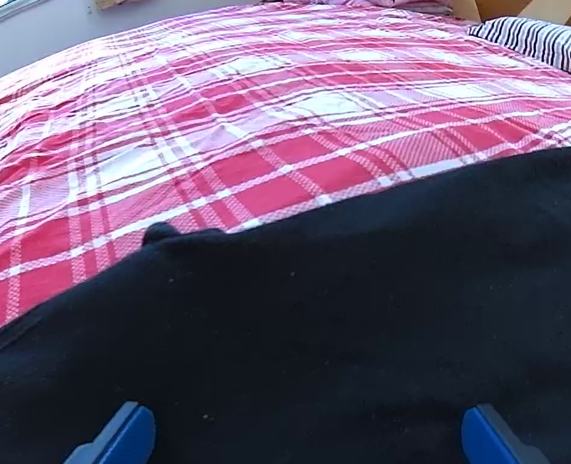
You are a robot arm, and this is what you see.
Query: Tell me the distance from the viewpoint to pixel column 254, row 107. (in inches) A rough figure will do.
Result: Approx. 12 inches.
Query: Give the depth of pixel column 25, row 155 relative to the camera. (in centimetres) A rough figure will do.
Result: Approx. 28 centimetres.
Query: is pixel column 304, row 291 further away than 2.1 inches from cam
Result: Yes.
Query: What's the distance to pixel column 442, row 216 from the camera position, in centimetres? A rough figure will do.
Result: Approx. 16 centimetres.
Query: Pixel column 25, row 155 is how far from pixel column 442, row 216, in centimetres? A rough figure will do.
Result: Approx. 35 centimetres.
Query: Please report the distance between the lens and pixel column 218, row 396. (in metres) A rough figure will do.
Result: Approx. 0.10 metres.
